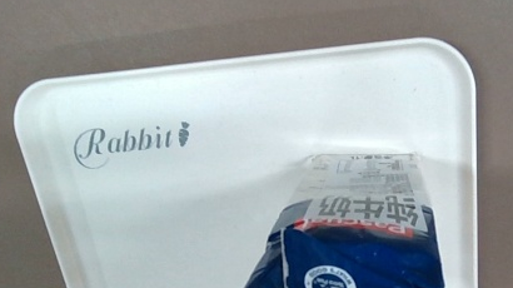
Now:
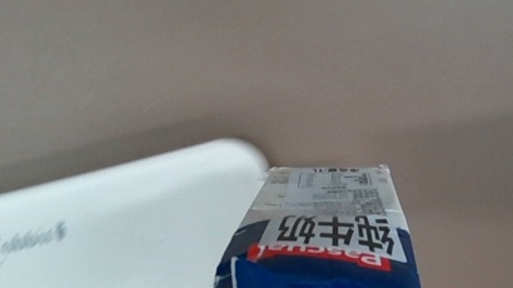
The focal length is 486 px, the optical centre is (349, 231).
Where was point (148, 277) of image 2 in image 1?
hidden
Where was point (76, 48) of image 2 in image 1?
out of view
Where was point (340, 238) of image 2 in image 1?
moved
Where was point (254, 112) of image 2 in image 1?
[474, 7]
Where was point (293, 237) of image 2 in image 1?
moved
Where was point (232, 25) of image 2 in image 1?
out of view
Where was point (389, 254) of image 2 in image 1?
moved
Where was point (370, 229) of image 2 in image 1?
moved
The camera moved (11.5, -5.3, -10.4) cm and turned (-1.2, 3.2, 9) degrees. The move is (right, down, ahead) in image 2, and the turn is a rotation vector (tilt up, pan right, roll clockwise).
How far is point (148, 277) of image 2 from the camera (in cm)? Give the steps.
Same point in image 1: hidden, so can't triangulate
Depth by eye ≈ 44.4 cm
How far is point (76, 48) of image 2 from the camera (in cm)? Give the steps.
Same point in image 1: out of view, so can't triangulate
Depth by eye ≈ 37.3 cm
